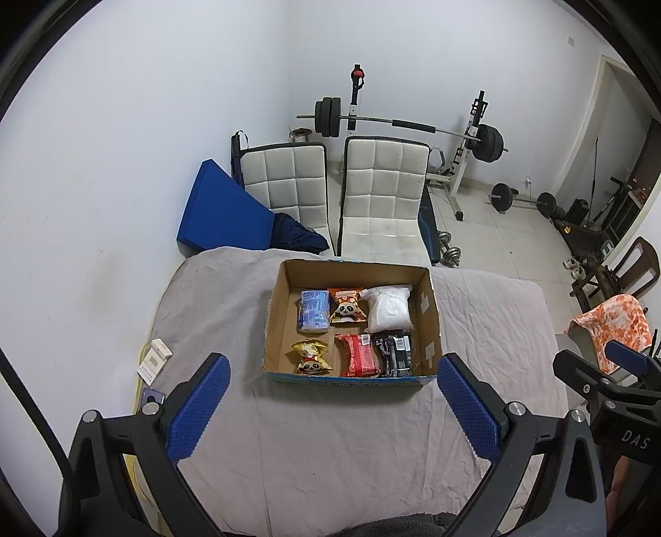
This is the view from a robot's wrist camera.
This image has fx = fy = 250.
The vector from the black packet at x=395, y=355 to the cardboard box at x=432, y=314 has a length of 4.6 inches.
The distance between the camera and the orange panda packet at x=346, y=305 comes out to 21.7 inches.
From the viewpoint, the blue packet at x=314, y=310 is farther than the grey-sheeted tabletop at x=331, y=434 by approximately 4.6 inches.
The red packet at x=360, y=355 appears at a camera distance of 19.8 inches.
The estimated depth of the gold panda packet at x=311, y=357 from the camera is 18.9 inches.
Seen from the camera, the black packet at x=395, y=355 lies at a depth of 19.9 inches.
